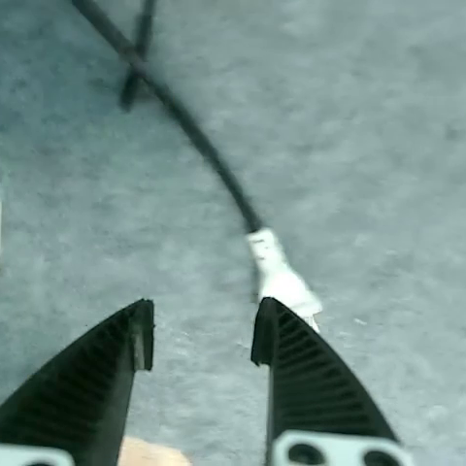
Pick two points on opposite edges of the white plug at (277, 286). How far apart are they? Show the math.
Actual size ≈ 2.0 cm
Opposite edges: (258, 300), (297, 273)
Apparent size = √((297 - 258)² + (300 - 273)²) = 47 px
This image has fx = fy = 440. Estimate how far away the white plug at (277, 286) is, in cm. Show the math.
Depth = focal length × actual size / apparent size = 440 × 2.0 / 47 = 18.7 cm
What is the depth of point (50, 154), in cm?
16.4
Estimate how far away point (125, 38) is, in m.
0.155
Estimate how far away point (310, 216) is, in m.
0.176
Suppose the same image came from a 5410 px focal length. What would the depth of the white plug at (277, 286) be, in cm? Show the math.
Depth = focal length × actual size / apparent size = 5410 × 2.0 / 47 = 230.2 cm
